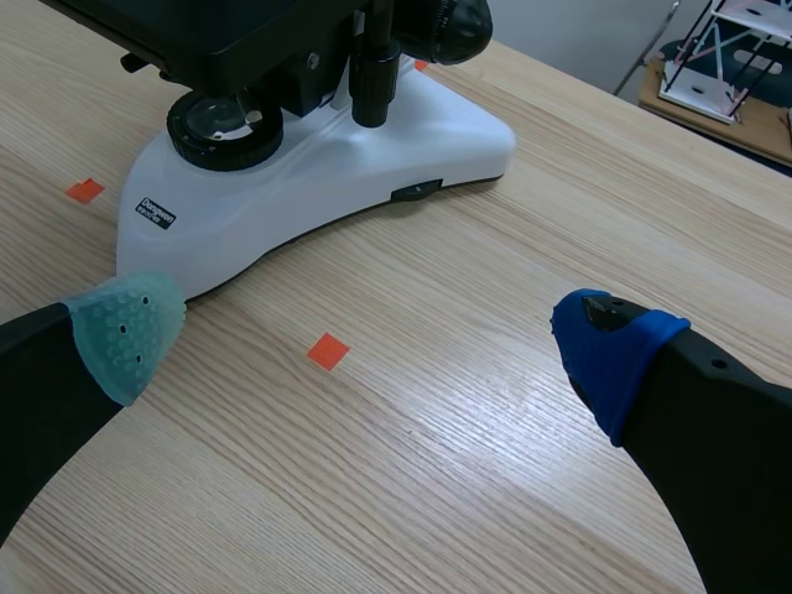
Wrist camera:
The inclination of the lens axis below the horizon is 59 degrees.
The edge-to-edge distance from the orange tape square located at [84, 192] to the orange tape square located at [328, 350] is 19.5 cm.
